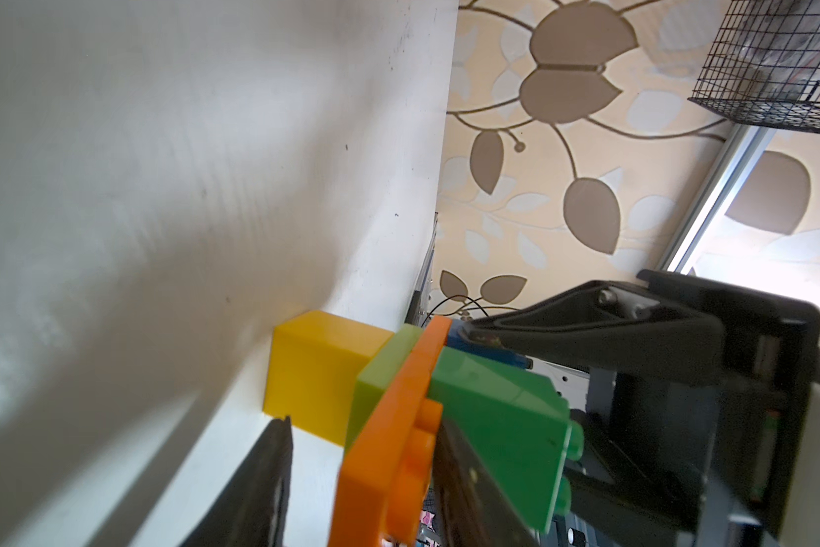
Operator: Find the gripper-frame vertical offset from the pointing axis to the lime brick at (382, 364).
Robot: Up 7 millimetres
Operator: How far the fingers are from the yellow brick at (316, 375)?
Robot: ~28 millimetres
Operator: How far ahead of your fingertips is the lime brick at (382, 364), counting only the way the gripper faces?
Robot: ~19 millimetres
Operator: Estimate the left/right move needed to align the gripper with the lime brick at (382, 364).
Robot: Right 6 millimetres
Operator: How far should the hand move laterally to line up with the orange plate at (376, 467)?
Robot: Right 3 millimetres
